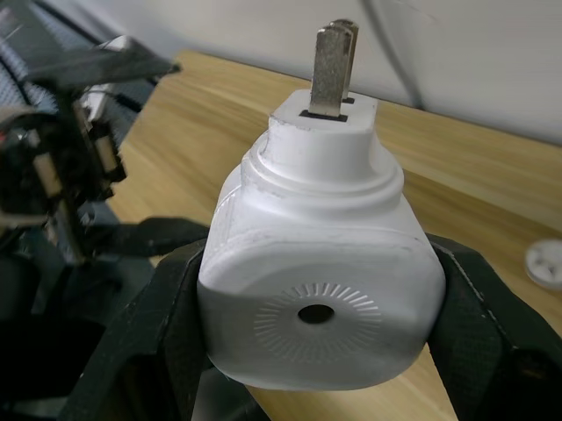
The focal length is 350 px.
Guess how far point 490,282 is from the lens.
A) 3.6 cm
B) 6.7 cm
B) 6.7 cm
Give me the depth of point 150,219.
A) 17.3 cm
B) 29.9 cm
A) 17.3 cm
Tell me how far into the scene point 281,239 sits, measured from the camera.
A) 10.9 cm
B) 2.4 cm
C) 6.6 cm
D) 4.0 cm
C) 6.6 cm
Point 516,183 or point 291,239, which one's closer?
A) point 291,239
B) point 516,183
A) point 291,239
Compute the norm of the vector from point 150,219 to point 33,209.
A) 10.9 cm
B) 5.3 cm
B) 5.3 cm
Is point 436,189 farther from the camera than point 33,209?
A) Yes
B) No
A) Yes
